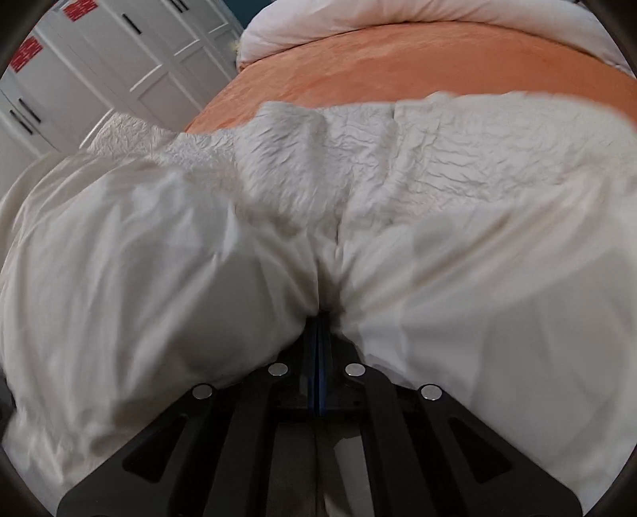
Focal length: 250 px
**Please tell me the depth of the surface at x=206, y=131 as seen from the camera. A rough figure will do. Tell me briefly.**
The range from the camera to the surface at x=206, y=131 is 18 inches.

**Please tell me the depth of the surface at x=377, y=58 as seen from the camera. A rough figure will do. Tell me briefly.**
The range from the camera to the surface at x=377, y=58 is 12 inches.

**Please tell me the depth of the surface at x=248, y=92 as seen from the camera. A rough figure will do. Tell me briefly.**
The range from the camera to the surface at x=248, y=92 is 19 inches.

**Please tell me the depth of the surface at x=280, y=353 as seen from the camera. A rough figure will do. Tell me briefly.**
The range from the camera to the surface at x=280, y=353 is 3 inches.

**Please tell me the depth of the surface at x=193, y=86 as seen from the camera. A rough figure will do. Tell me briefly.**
The range from the camera to the surface at x=193, y=86 is 43 inches.

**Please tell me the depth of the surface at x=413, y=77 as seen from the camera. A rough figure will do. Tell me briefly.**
The range from the camera to the surface at x=413, y=77 is 9 inches.

